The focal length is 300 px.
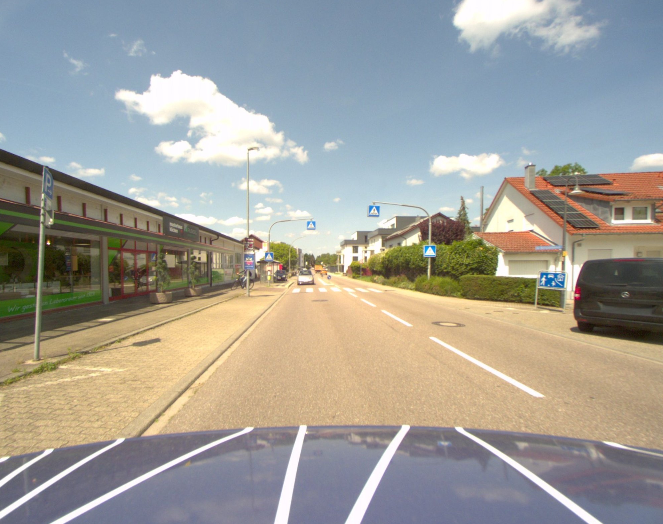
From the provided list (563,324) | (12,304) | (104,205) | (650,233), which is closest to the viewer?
(12,304)

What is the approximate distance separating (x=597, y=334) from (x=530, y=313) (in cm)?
421

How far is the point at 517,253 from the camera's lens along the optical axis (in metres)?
18.4

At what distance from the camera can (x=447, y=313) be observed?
1206cm

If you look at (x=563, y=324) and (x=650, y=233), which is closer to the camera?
(x=563, y=324)

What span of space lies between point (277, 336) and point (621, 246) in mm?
19666

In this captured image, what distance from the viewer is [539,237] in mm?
20320

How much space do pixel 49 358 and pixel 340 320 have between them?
23.5 feet

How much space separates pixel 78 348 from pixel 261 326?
14.7 ft

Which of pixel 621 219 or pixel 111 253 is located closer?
pixel 111 253

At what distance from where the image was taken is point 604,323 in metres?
7.30

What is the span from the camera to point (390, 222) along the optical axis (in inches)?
3193

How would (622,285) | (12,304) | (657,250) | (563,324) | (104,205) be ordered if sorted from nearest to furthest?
(622,285) < (12,304) < (563,324) < (104,205) < (657,250)

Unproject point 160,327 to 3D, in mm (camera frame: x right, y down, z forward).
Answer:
(-4599, 1749, 7677)

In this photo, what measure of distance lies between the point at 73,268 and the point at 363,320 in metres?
16.5

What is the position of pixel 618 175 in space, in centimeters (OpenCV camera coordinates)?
(1991, -600, 2358)

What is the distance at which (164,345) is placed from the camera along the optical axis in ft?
20.2

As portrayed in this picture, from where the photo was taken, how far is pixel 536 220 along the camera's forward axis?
68.8 feet

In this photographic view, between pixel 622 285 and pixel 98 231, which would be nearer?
pixel 622 285

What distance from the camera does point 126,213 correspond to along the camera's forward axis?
1271 cm

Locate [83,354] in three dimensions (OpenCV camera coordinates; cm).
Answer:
(-452, 168, 505)

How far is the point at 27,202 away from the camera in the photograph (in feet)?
26.6

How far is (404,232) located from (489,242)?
3030 cm
